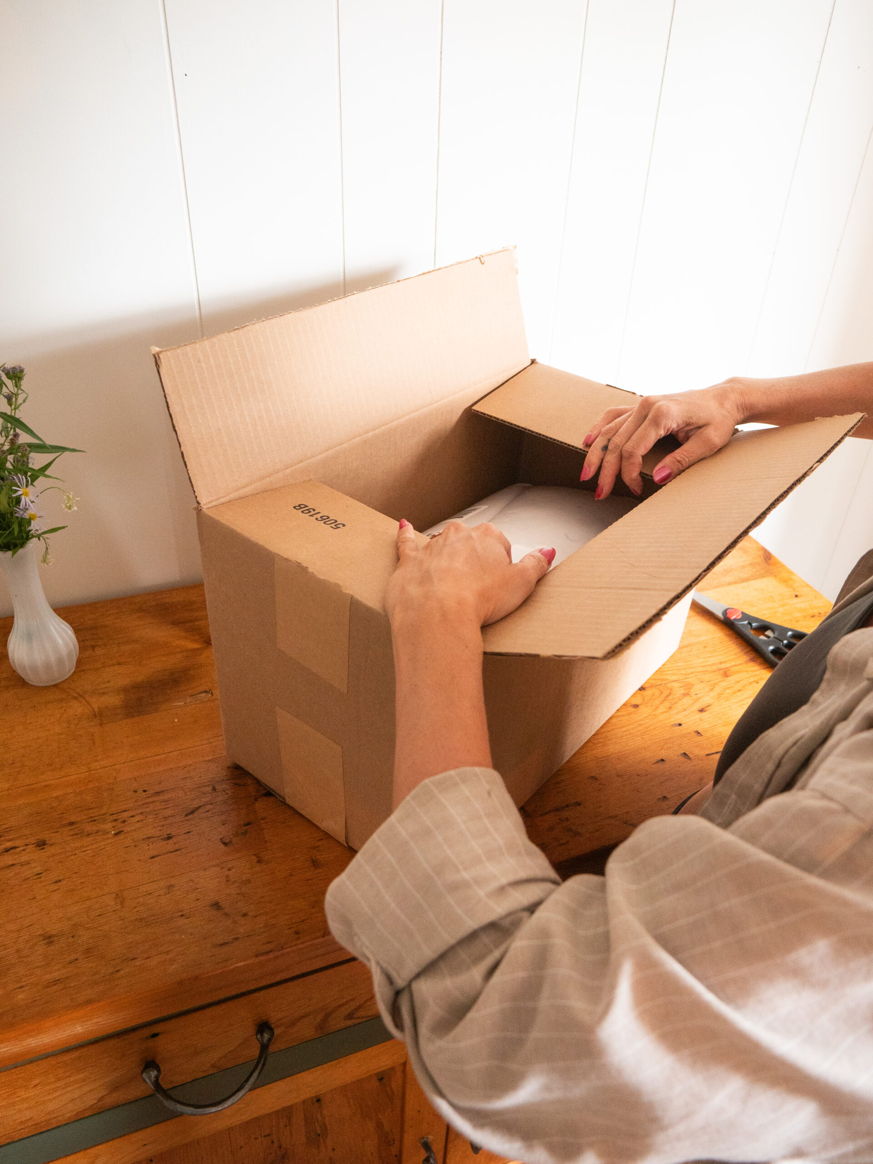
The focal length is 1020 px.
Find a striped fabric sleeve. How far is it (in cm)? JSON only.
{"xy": [438, 875], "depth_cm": 60.9}
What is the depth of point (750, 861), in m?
0.548
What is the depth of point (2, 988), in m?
0.764
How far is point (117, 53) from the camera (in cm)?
91.0
